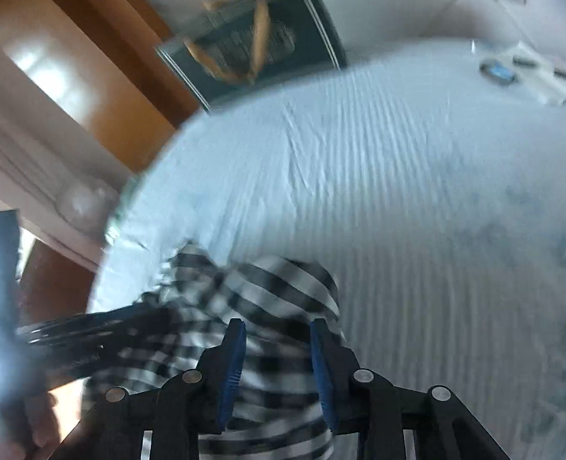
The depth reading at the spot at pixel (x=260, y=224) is 0.321 m.
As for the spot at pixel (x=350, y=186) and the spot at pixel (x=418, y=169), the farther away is the spot at pixel (x=350, y=186).
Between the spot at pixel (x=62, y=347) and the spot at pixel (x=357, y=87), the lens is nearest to the spot at pixel (x=62, y=347).
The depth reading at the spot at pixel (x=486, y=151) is 0.209 m.
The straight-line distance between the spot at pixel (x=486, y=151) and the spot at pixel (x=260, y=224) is 0.282 m.
